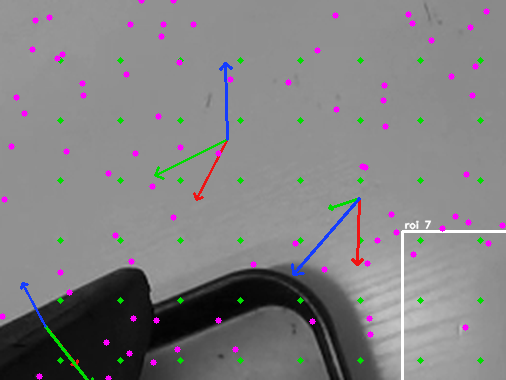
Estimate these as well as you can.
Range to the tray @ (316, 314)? approx. 0.330 meters
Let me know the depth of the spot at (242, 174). approx. 0.376 meters
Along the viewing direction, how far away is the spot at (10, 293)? approx. 0.422 meters
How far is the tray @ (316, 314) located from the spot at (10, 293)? approx. 0.177 meters
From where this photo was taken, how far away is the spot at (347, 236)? approx. 0.350 meters
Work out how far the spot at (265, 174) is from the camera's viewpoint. approx. 0.371 meters
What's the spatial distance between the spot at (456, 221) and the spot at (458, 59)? approx. 0.074 meters
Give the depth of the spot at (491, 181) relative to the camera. approx. 0.326 meters
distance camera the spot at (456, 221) approx. 0.330 meters
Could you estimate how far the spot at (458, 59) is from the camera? approx. 0.338 meters
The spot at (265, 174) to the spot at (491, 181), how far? approx. 0.108 meters
